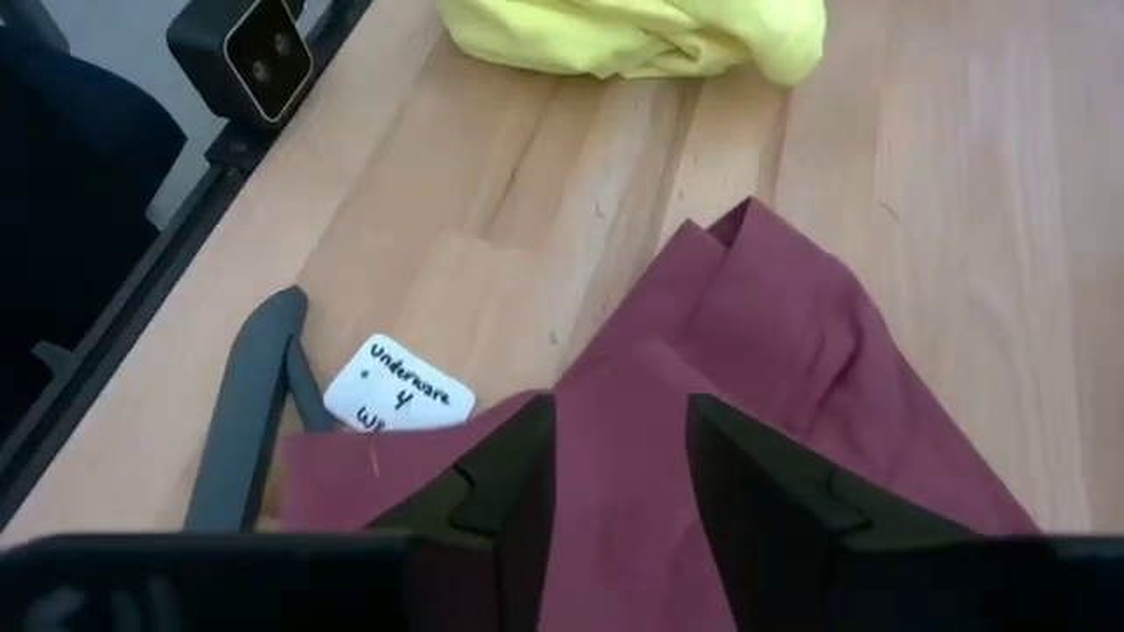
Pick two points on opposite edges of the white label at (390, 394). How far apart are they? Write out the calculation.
Physical size ≈ 4.5 cm
Opposite edges: (345, 366), (441, 427)
Size in pixels = √((441 - 345)² + (427 - 366)²) = 114 px
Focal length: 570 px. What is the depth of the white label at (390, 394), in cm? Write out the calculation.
Depth = focal length × physical size / size in pixels = 570 × 4.5 / 114 = 22.5 cm
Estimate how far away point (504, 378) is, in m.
0.226
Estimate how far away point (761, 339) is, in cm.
22.3
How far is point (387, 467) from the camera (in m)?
0.196
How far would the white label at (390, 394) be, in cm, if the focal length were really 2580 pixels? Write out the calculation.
Depth = focal length × physical size / size in pixels = 2580 × 4.5 / 114 = 101.8 cm
